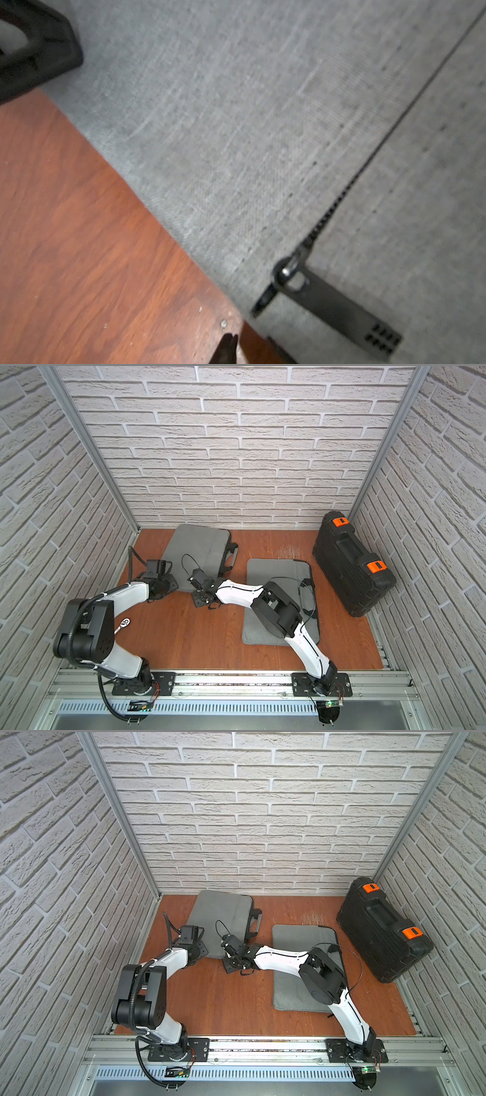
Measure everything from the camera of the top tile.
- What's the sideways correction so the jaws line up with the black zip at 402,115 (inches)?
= 1.5 right
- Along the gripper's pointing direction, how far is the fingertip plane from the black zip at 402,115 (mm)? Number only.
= 14
